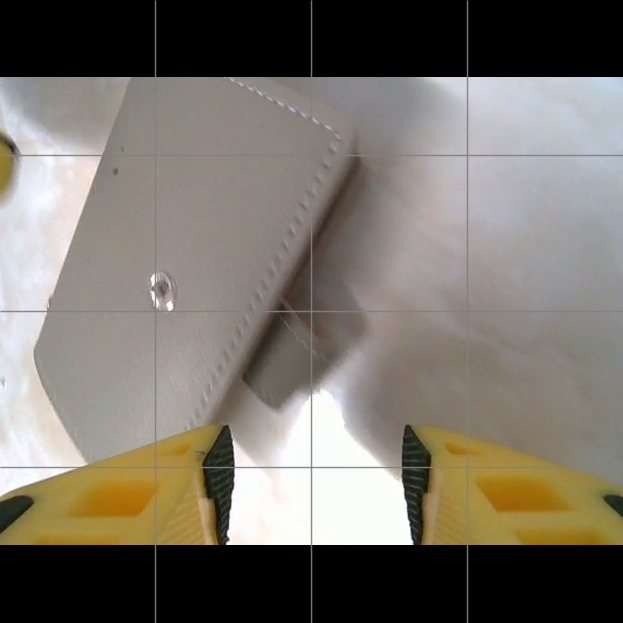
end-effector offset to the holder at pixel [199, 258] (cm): 2.6 left, 3.1 up, 2.5 forward
